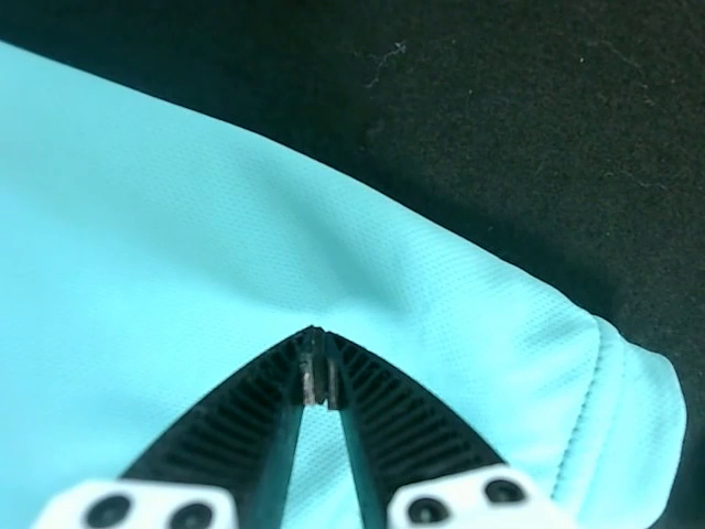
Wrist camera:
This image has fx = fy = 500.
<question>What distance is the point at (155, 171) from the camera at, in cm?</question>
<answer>13.6 centimeters.</answer>
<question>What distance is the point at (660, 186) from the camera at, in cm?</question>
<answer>16.1 centimeters.</answer>
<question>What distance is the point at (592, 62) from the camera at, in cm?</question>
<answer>15.5 centimeters.</answer>
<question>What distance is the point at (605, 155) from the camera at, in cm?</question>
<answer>15.8 centimeters.</answer>
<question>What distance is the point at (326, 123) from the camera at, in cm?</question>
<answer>14.7 centimeters.</answer>
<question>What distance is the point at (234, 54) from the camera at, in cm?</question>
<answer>14.1 centimeters.</answer>
